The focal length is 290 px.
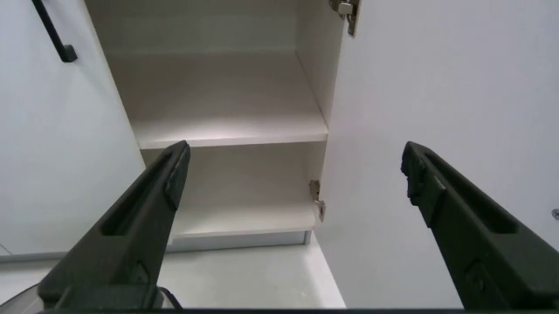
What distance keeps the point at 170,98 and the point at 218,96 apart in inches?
4.36

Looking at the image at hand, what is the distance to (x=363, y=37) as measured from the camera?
1.251ft

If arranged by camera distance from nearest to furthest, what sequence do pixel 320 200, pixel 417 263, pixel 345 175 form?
pixel 417 263 < pixel 345 175 < pixel 320 200

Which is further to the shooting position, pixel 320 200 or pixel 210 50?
pixel 210 50

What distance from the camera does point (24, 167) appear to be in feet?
1.777

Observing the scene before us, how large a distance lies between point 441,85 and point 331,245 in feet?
1.414

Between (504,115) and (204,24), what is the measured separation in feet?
2.586

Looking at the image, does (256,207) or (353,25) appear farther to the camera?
(256,207)

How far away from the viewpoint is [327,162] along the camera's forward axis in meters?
0.585

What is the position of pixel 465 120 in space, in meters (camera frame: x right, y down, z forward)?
(0.165, -0.035, 0.243)

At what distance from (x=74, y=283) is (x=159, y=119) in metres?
0.578

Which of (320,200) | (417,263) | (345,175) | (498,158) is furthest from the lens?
(320,200)

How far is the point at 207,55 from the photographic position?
820 mm

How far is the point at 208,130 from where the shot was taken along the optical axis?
56.1 centimetres

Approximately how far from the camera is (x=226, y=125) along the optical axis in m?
0.573

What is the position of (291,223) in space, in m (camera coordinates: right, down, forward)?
(0.038, 0.160, 0.718)

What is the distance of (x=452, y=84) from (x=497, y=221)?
0.698 feet

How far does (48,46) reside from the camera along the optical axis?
0.403 meters

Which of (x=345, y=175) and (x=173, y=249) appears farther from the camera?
(x=173, y=249)

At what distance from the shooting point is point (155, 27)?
0.796 m

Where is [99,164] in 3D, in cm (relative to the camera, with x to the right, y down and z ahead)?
(-34.4, 0.7, 54.7)

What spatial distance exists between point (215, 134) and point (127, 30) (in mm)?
507

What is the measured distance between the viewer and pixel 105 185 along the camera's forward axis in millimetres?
584
